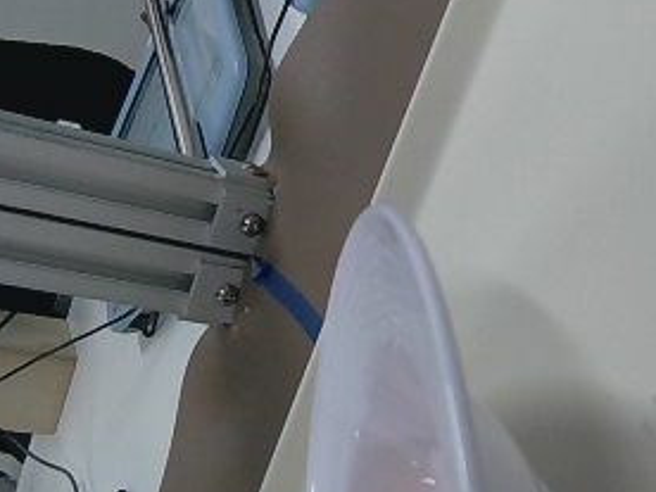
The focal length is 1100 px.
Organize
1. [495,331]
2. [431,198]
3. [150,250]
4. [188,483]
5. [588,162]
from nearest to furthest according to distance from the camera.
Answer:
[588,162]
[495,331]
[431,198]
[150,250]
[188,483]

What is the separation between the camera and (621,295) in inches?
10.19

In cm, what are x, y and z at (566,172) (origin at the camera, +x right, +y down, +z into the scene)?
(6.3, -2.0, 28.8)

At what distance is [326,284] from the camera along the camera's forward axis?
1.327 ft

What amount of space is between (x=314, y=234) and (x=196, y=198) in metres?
0.058

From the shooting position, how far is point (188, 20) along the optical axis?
92.0cm

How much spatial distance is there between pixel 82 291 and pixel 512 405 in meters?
0.222

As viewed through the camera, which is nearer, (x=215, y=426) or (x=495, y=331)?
(x=495, y=331)

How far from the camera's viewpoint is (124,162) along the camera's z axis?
437 mm

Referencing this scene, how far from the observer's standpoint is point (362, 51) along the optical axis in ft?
1.380

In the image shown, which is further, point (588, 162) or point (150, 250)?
point (150, 250)

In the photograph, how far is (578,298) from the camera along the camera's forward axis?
27.3 cm

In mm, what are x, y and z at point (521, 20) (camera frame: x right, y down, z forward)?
(57, -67, 322)

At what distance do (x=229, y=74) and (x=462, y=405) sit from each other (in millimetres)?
663

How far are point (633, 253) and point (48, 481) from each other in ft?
3.200

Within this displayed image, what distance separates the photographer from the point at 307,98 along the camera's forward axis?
1.490 ft

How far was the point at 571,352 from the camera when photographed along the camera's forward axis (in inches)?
10.70

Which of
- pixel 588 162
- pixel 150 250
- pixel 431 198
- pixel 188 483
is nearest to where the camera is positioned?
pixel 588 162

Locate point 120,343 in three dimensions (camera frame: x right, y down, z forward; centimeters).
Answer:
(-18.6, 8.7, 99.7)

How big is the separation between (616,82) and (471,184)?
6.4 cm

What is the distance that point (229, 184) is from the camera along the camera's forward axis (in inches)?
17.80

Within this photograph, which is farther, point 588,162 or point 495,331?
point 495,331

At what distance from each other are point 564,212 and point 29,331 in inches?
35.47
